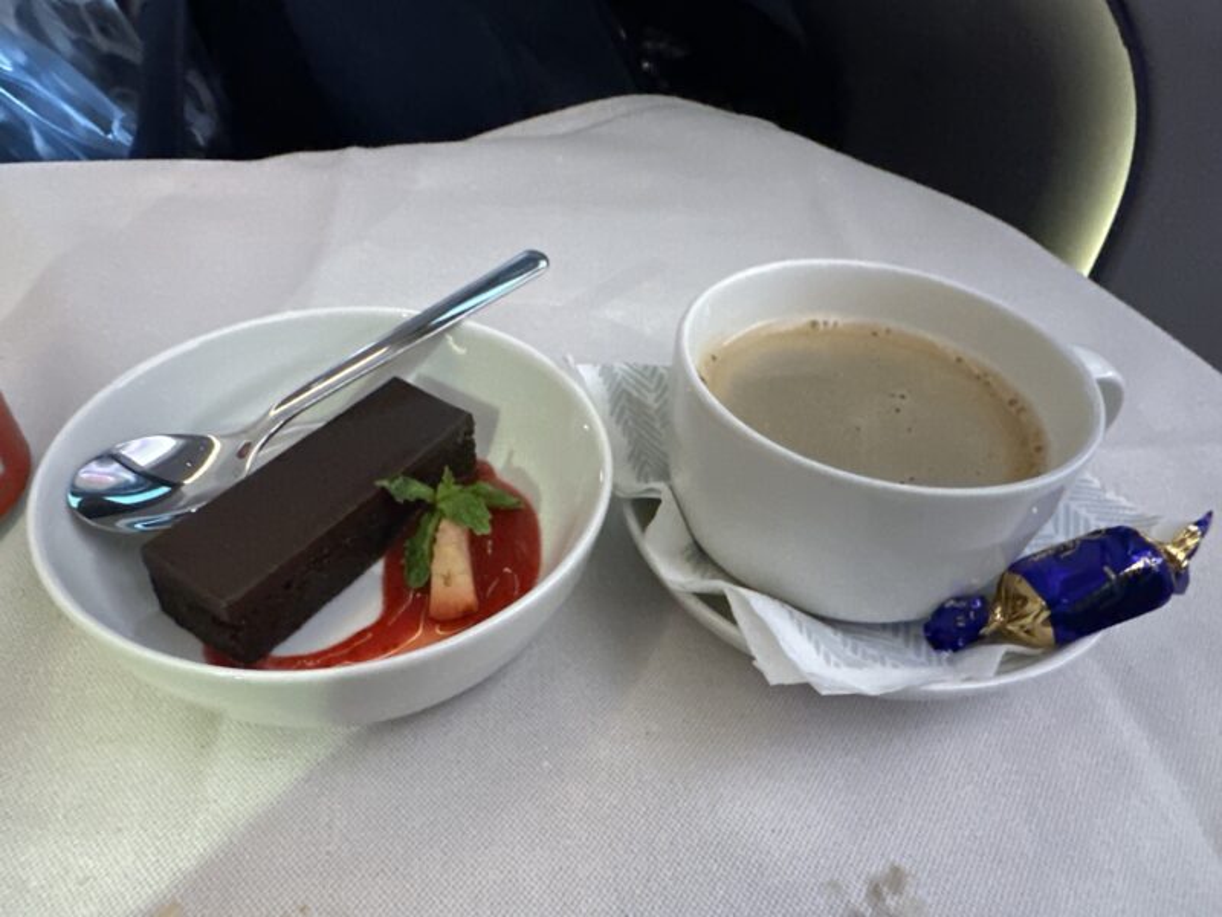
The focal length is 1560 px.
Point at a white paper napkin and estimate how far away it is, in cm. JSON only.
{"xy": [769, 616], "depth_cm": 33.5}
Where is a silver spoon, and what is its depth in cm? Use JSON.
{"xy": [228, 457], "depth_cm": 39.3}
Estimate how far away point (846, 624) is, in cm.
35.3
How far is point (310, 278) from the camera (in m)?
0.491
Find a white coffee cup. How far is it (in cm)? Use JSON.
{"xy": [859, 512], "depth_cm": 32.4}
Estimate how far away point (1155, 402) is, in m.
0.452
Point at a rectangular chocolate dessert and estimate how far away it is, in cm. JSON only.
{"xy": [304, 520], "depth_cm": 35.5}
